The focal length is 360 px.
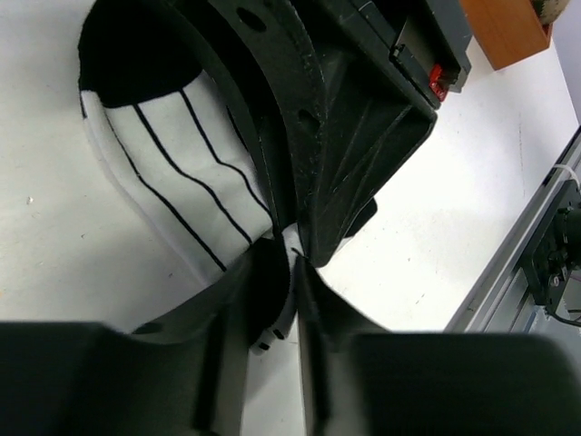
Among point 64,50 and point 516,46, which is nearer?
point 64,50

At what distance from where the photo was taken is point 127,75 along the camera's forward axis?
0.425ft

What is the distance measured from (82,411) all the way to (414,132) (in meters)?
0.14

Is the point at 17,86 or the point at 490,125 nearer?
the point at 17,86

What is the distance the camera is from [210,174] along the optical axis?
149 mm

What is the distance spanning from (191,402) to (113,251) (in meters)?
0.08

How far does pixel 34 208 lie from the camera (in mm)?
118

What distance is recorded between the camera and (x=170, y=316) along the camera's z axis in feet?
0.27

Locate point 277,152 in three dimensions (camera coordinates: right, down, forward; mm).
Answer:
(-4, -26, 135)

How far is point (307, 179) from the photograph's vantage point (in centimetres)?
12.3

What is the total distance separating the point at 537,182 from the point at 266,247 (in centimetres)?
38.2

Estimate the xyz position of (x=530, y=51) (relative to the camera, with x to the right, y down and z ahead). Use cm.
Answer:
(23.0, -16.1, 33.5)

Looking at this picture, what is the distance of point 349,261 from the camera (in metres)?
0.20

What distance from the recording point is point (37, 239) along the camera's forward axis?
0.12 metres

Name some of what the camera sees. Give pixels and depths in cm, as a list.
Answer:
- white black-striped sock (173,182): 13.8 cm

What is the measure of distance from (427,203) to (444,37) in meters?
0.17

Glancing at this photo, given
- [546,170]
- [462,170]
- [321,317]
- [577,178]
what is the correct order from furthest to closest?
[577,178], [546,170], [462,170], [321,317]

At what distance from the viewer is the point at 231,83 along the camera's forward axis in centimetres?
11.5
